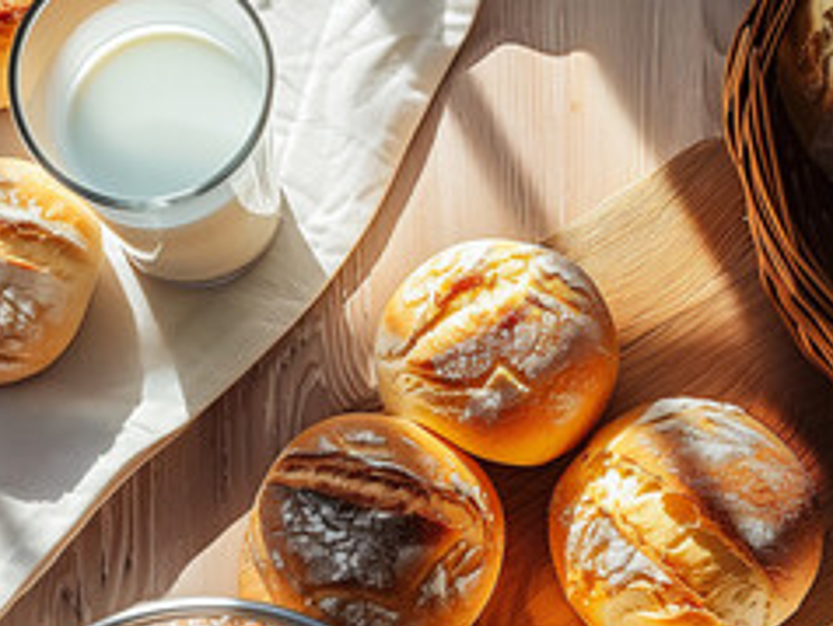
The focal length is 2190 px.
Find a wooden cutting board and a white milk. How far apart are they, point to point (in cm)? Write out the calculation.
Wooden cutting board: at (743, 365), depth ≈ 76.7 cm
White milk: at (159, 113), depth ≈ 73.5 cm
Offset across the image ≈ 21.5 cm
Depth offset = 76.7 - 73.5 = 3.2 cm
Distance = √(offset across the image² + depth offset²) = √(21.5² + 3.2²) = 21.7 cm
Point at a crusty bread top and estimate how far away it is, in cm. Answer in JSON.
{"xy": [687, 526], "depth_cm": 69.8}
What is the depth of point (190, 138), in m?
0.732
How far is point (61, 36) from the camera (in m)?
0.724
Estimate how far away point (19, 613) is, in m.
0.746
